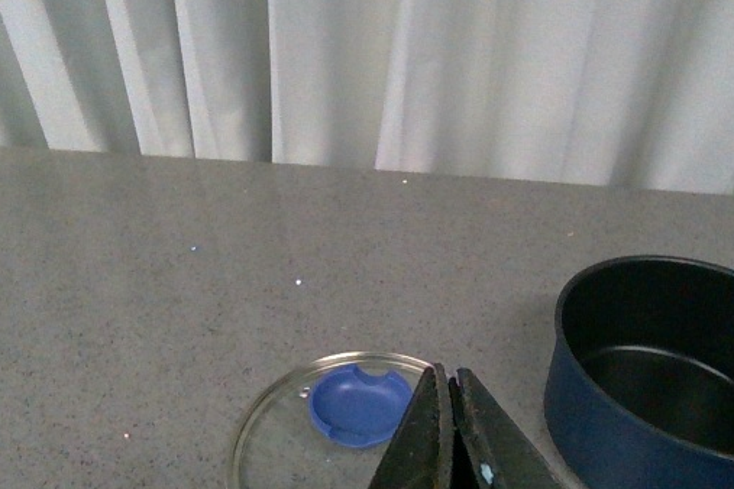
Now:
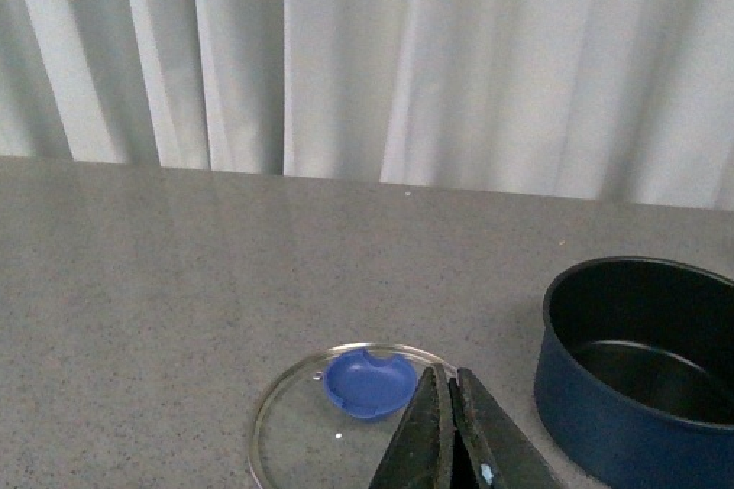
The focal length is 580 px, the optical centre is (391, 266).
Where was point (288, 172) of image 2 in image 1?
[277, 159]
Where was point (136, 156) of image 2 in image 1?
[115, 144]
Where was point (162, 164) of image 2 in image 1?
[143, 151]
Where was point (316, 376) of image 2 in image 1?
[303, 393]
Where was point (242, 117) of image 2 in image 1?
[226, 102]
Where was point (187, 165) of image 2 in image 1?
[169, 152]
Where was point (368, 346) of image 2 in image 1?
[361, 356]
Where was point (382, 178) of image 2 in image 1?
[378, 164]
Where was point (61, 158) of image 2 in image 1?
[35, 146]
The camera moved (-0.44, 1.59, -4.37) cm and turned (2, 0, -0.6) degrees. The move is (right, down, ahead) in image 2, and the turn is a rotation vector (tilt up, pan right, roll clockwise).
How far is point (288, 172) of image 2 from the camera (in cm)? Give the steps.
Match in image 1: (277, 159)
Lens distortion: small
With the camera's turn undone = (277, 159) rotated by (-2, 0, 0.6) degrees = (279, 179)
Parallax in x = 279 − 288 = -9 px, too small to triangulate
Depth by eye ≈ 76.2 cm
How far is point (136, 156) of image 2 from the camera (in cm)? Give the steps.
Match in image 1: (115, 144)
Lens distortion: small
With the camera's turn undone = (115, 144) rotated by (-2, 0, 0.6) degrees = (118, 162)
Parallax in x = 118 − 136 = -18 px
Pixels from centre = 118 − 391 = -273 px
Depth = (focal length × move right − pixels from centre × move ahead) / parallax = (580 × (-0.44) − (-273) × (-4.37)) / (-18) = (-255.2 − 1193.01) / (-18) = -1448.21 / (-18) = 80.5 cm
